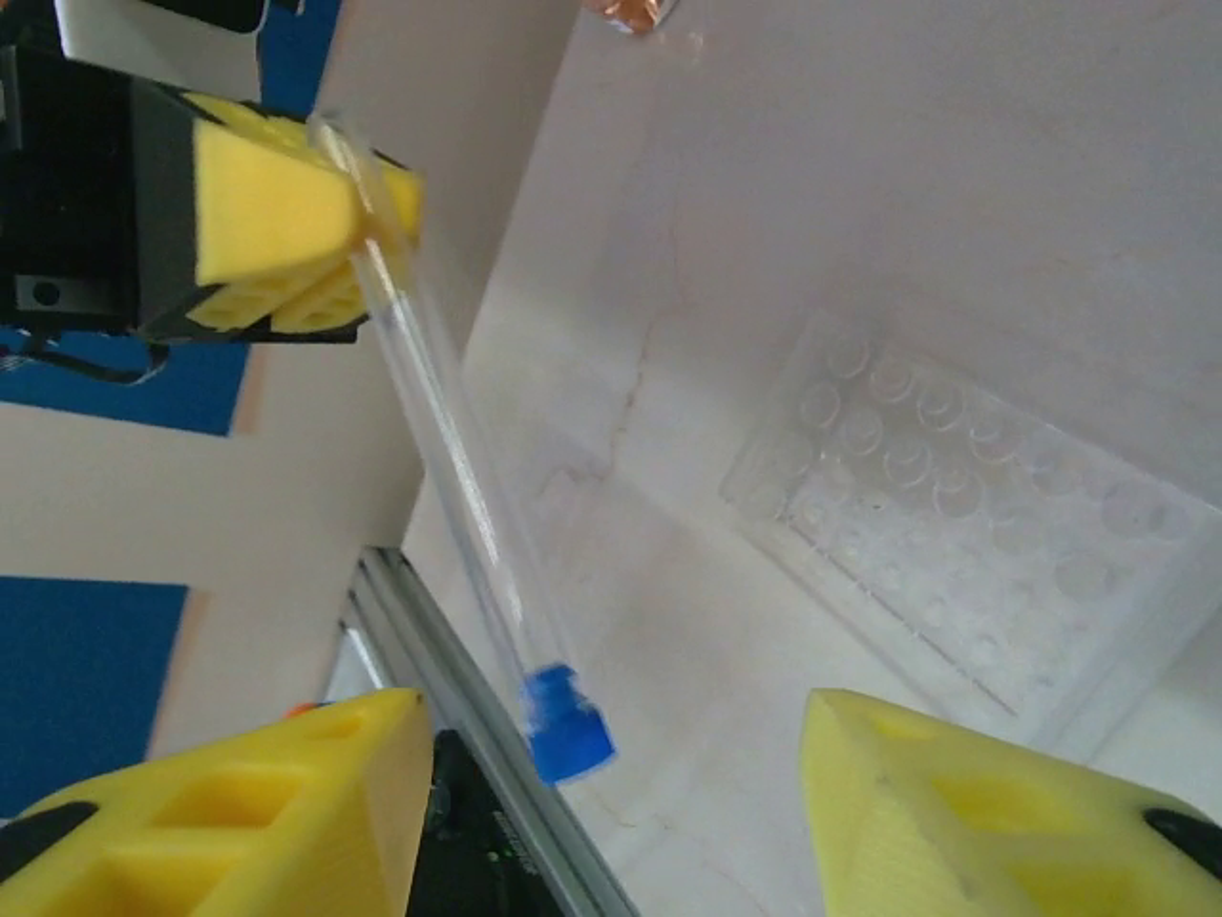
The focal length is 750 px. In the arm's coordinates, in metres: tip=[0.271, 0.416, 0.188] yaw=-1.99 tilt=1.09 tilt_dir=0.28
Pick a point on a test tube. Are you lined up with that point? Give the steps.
Test tube: at (566, 734)
Going straight down, the gripper lands at: (1116, 701)
Offset right in the image: about -0.047 m
Offset up in the image: about -0.005 m
Image right, in the arm's axes = (cos(yaw), sin(yaw)) = (cos(-1.99), sin(-1.99)) = (-0.407, -0.913)
Image up, in the arm's axes = (-sin(yaw), cos(yaw)) = (0.913, -0.407)
Move = offset right * image right + offset up * image up = -0.047 * (-0.407, -0.913) + (-0.005) * (0.913, -0.407) = (0.015, 0.045) m
Goal = tip + move = (0.271, 0.416) + (0.015, 0.045) = (0.286, 0.461) m
Length of the move = sqrt(0.015^2 + 0.045^2) = 0.047 m
Lined up (within 0.02 m)? 0.047 >= 0.02, so no
